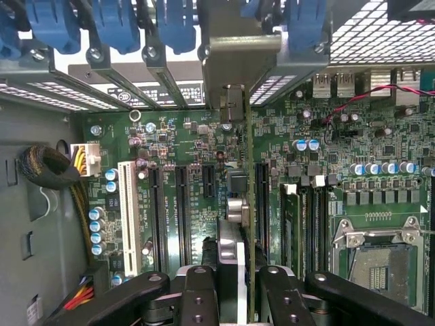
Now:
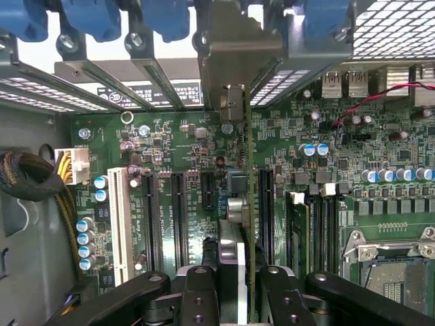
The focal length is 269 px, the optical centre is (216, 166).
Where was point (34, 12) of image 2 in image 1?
[71, 31]
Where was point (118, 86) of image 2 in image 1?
[131, 87]
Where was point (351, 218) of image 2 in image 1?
[340, 208]
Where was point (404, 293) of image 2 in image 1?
[389, 276]
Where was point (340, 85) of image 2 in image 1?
[329, 86]
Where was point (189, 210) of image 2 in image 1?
[191, 200]
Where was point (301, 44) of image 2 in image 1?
[287, 55]
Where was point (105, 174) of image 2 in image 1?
[115, 167]
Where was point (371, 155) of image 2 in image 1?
[358, 150]
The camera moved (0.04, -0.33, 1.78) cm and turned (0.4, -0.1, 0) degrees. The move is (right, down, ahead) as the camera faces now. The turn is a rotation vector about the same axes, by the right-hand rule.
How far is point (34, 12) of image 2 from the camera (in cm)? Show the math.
In image 1: (71, 31)
Lens distortion: small
Corrected for the turn = (71, 31) rotated by (-0.4, 0.1, 0) degrees = (72, 33)
Disparity in x = 72 - 34 = 38 px
Pixels from centre = 72 - 216 = -144 px
Depth = (focal length * move right - pixels from centre * move ahead) / disparity = (269 * 0.04 - (-144) * 1.78) / 38 = (10.76 - (-256.32)) / 38 = 267.08 / 38 = 7.0 cm
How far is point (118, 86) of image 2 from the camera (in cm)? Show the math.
In image 1: (131, 87)
Lens distortion: small
Corrected for the turn = (131, 87) rotated by (-0.4, 0.1, 0) degrees = (132, 89)
Disparity in x = 132 - 118 = 14 px
Pixels from centre = 132 - 216 = -84 px
Depth = (focal length * move right - pixels from centre * move ahead) / disparity = (269 * 0.04 - (-84) * 1.78) / 14 = (10.76 - (-149.52)) / 14 = 160.28 / 14 = 11.4 cm
